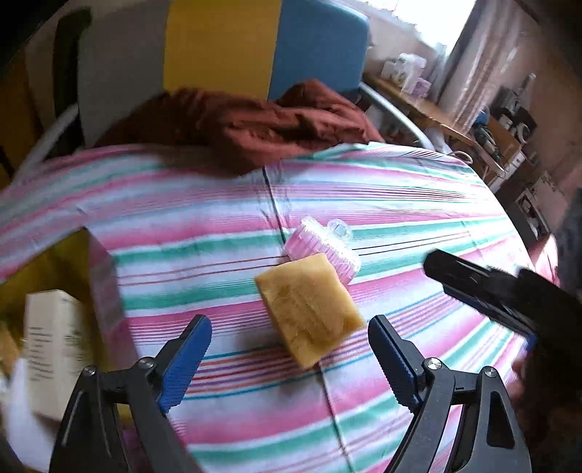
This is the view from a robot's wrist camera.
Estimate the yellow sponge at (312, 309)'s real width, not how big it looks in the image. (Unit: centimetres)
The yellow sponge at (312, 309): about 5.3 centimetres.
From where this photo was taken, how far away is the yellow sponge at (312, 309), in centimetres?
Maybe 14.4 centimetres.
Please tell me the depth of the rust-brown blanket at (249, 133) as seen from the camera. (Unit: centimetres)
Around 23.7 centimetres.
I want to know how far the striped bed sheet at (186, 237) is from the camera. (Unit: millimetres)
Depth: 197 millimetres.
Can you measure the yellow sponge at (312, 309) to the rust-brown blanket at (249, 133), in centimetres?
About 21.3 centimetres.
